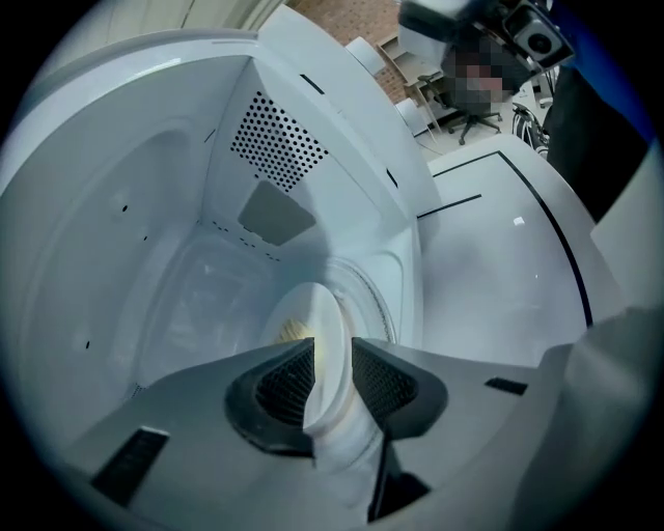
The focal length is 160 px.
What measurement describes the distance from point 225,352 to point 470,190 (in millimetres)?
430

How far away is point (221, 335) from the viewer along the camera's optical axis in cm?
21.6

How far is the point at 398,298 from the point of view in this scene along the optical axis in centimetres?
11.9

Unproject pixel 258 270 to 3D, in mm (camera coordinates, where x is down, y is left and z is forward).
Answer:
(15, 152, 299)

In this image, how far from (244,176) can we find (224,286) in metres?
0.203

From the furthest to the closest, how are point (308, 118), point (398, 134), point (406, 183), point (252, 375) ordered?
point (406, 183), point (398, 134), point (308, 118), point (252, 375)

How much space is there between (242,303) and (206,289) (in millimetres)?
67

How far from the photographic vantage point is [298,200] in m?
0.149

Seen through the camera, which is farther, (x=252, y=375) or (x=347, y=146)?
(x=347, y=146)

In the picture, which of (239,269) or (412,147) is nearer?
(412,147)

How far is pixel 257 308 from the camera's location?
0.276m

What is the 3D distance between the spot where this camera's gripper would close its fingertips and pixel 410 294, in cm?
6.0

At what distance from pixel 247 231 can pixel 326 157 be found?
18.2 centimetres

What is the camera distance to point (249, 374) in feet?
0.177

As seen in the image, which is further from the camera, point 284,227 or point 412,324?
point 284,227

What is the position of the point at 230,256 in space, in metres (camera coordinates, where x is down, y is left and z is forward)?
(-0.012, 0.197, 0.267)

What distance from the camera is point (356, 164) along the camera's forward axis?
0.103 m

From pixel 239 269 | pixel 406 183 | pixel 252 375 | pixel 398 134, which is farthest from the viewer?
pixel 239 269

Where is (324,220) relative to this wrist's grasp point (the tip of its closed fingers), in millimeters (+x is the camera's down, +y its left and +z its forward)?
(-100, 18, 56)

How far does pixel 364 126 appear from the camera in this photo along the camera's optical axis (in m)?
0.094

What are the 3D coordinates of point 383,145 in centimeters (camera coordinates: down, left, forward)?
(-9.7, -4.1, 10.8)

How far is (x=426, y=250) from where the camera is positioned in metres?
0.161

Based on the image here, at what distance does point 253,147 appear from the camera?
105 mm

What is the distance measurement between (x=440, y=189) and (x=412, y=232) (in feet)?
0.387

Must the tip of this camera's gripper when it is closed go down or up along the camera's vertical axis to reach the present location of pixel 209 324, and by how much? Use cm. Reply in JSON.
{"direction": "down", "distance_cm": 4.8}

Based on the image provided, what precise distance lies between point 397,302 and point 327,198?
11.0 centimetres

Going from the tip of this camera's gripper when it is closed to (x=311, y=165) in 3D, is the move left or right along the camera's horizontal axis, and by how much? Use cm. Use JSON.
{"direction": "left", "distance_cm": 2.6}
